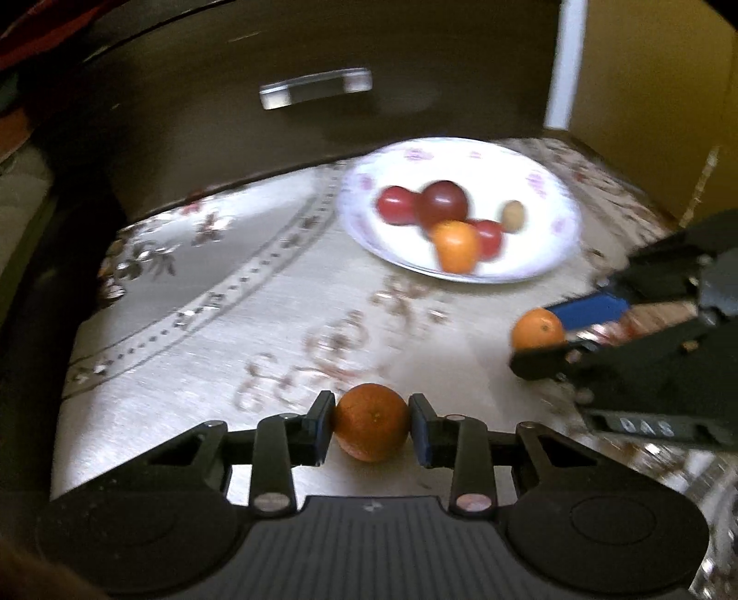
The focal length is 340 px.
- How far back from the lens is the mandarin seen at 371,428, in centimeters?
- The depth is 13.3 cm.
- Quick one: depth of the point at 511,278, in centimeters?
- Maybe 19.0 cm.
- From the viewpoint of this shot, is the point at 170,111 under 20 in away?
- yep
